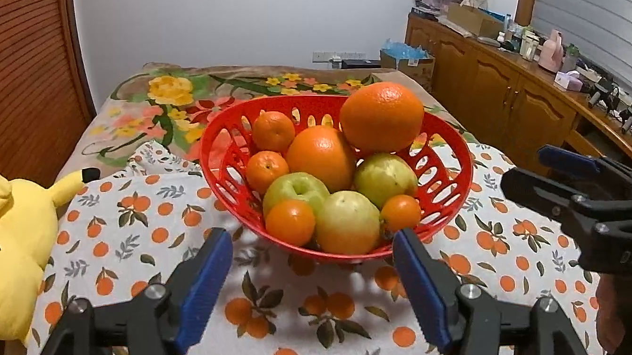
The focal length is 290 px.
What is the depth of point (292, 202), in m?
0.21
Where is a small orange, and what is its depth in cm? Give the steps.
Position in the image: (265, 166)
Opposite edges: (248, 183), (280, 155)
Apparent size = sqrt((280 - 248)**2 + (183 - 155)**2) = 43 px
True size ~ 4.1 cm
Distance from the camera = focal length * true size / apparent size = 290 * 4.1 / 43 = 27.7 cm
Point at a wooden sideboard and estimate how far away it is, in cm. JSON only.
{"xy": [504, 98], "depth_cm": 127.5}
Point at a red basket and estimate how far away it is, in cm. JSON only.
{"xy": [228, 177], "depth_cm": 26.0}
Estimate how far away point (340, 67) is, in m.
2.17
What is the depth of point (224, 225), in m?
0.29
